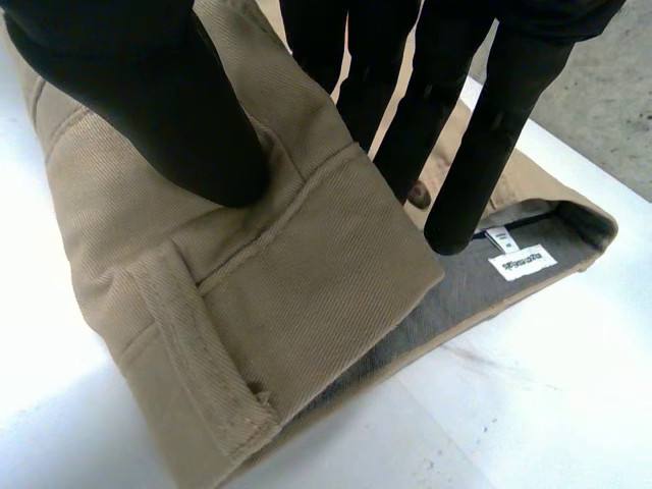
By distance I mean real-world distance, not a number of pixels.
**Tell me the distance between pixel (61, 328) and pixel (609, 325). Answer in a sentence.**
The straight-line distance between pixel (61, 328) and pixel (609, 325) is 29 centimeters.

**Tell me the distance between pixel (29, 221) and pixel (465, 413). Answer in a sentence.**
The straight-line distance between pixel (29, 221) and pixel (465, 413) is 18 centimeters.

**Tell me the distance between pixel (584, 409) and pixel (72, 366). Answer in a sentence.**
The straight-line distance between pixel (584, 409) and pixel (72, 366) is 21 centimeters.

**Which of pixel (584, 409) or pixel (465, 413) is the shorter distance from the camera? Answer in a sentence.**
In the comparison between pixel (584, 409) and pixel (465, 413), the closer to the camera is pixel (465, 413).

